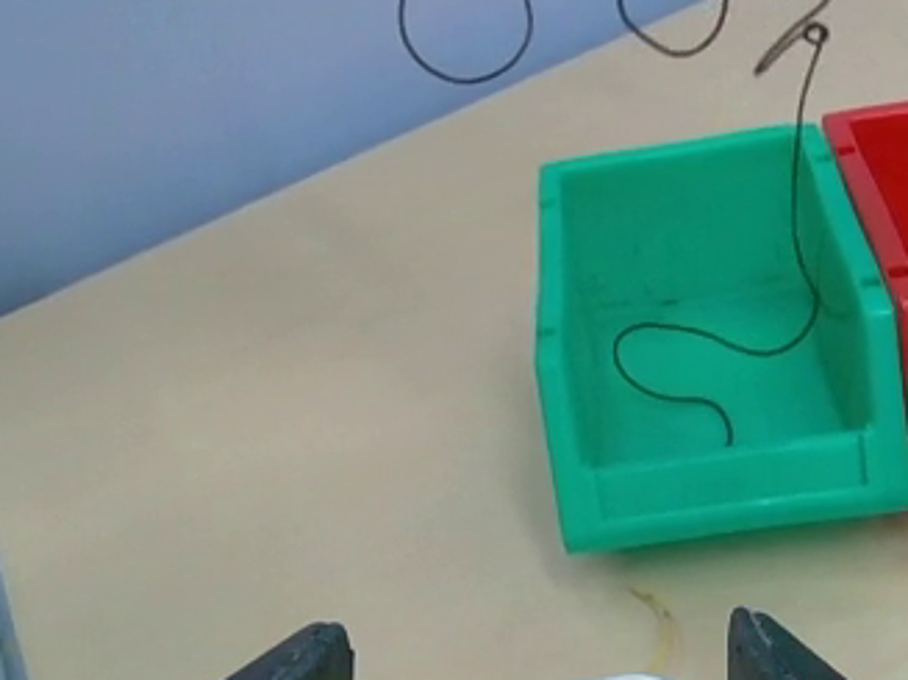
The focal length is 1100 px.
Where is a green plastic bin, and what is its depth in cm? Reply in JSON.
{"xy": [670, 231], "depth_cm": 48.1}
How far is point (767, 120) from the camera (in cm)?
62.7
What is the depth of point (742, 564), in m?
0.40
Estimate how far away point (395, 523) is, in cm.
44.9
